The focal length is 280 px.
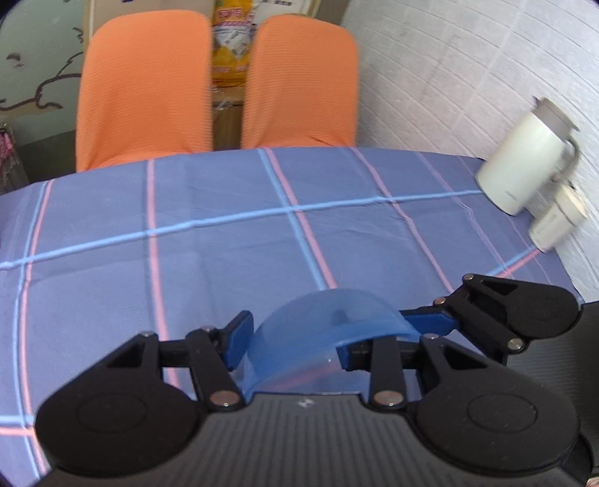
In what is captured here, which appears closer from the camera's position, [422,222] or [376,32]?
[422,222]

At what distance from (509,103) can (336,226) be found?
607mm

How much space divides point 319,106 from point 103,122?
62.5 cm

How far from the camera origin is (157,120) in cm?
57.0

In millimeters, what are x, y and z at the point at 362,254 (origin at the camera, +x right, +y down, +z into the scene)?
(58, 7, 298)

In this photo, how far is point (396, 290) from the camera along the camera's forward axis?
28.2 centimetres

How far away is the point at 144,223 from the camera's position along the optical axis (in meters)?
0.244

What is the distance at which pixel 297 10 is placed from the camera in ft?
2.856

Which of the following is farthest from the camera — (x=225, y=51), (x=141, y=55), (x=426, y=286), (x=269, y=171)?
(x=225, y=51)

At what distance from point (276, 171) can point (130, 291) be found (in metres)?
0.224

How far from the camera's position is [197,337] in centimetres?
9.1

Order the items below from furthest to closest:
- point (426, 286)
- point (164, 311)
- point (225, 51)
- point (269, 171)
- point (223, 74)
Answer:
point (223, 74) → point (225, 51) → point (269, 171) → point (426, 286) → point (164, 311)

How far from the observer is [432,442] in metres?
0.043

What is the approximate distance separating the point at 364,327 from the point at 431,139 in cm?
83.0

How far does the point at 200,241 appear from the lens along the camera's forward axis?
0.253m

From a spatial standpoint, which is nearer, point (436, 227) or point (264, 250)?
point (264, 250)

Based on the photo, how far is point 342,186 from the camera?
361 mm

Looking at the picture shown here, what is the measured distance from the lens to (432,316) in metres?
0.149

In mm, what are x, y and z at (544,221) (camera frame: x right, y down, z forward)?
(493, -57, 428)

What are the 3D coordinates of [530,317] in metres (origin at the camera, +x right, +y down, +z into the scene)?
(0.108, 0.033, 0.101)

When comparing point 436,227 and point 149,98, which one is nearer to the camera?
point 436,227

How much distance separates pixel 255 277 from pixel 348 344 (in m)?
0.164

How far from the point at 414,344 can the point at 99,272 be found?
253 mm
